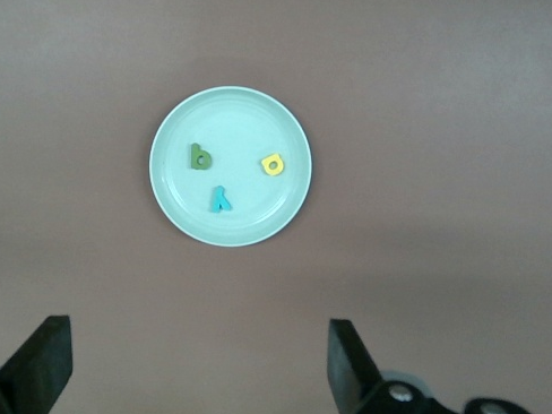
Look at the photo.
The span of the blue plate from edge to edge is 7.8 inches.
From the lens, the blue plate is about 21.6 inches away.
